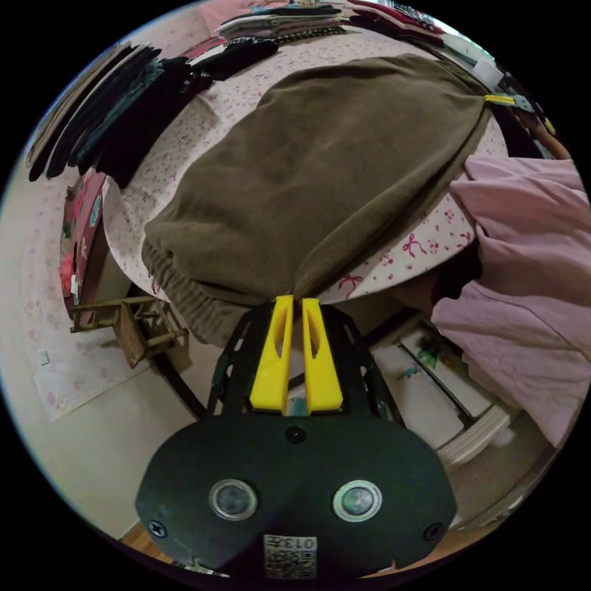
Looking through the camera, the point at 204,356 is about 1552 mm away.
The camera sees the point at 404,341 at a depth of 733 mm.
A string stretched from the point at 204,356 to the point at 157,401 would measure 822 mm.
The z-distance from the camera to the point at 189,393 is 1722 mm.
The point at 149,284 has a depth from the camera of 326 mm.
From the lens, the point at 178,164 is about 275 mm away.
